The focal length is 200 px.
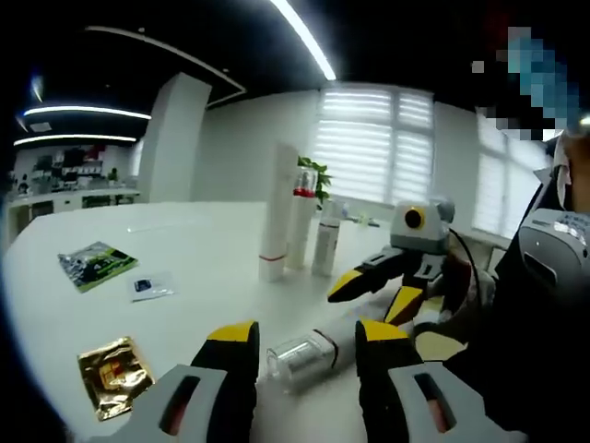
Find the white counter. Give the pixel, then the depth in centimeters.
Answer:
(203, 269), 26.4 centimeters

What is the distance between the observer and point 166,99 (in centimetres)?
176.7

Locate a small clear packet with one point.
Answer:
(150,287)

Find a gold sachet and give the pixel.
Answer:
(109,374)

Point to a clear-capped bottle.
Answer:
[309, 351]

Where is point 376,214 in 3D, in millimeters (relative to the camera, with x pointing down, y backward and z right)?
(-241, -2356, 916)

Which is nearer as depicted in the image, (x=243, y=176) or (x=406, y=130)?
(x=406, y=130)

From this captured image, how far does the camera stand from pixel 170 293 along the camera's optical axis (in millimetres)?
183

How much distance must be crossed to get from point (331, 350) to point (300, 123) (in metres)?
3.00

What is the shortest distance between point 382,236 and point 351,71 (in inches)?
106.50

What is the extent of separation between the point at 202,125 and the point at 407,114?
12.755 ft

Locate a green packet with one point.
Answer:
(89, 264)

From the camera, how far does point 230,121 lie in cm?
303.0

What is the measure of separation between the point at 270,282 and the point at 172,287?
135 mm

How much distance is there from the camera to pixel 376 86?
2.09 metres

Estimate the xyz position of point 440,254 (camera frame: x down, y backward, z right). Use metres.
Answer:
(0.026, -0.203, 0.171)

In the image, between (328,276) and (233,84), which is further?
(233,84)

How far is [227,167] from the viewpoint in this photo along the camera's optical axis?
311.9 centimetres

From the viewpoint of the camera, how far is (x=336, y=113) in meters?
2.39

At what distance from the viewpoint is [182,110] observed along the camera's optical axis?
1992mm

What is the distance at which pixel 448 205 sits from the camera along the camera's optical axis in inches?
8.02
